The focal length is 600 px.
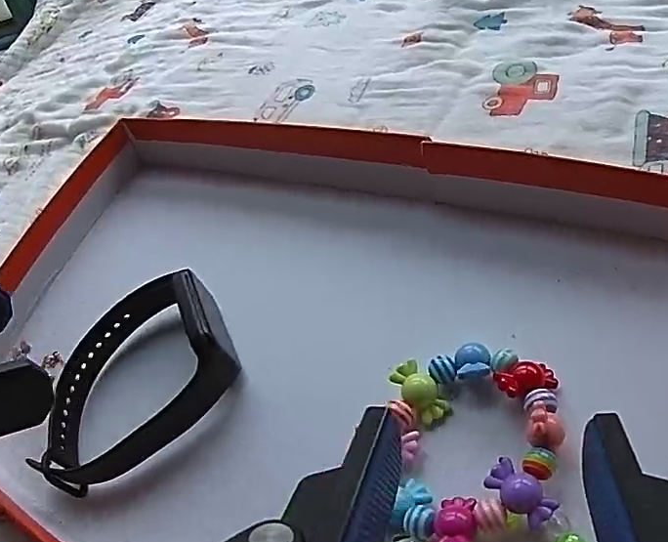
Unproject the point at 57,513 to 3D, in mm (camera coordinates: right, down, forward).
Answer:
(-117, 94, 210)

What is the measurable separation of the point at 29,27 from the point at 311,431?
0.541m

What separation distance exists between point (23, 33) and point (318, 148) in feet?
1.487

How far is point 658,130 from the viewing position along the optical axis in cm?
23.3

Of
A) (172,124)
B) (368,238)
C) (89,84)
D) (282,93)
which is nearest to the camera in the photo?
(368,238)

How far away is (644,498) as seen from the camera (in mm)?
78

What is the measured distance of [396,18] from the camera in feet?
1.138

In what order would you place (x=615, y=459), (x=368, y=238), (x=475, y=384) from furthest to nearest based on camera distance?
1. (x=368, y=238)
2. (x=475, y=384)
3. (x=615, y=459)

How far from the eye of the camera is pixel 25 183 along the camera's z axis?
1.230 feet

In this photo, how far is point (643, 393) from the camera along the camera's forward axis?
0.167 m

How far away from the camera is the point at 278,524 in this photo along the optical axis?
3.27 inches

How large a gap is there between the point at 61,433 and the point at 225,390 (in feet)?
0.245

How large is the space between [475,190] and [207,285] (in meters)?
0.119

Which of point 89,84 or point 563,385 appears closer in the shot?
point 563,385

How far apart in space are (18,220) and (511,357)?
0.319 meters

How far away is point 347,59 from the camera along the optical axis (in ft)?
1.100

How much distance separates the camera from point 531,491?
0.147 meters

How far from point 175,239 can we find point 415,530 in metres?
0.182

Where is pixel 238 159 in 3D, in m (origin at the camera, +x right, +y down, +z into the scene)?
(-0.048, -0.053, 0.290)

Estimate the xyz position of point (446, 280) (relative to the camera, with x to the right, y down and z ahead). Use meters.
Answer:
(0.041, 0.004, 0.218)

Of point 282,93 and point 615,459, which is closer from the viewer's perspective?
point 615,459

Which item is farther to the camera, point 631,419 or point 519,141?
point 519,141

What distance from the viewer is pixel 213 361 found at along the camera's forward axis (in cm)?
20.5
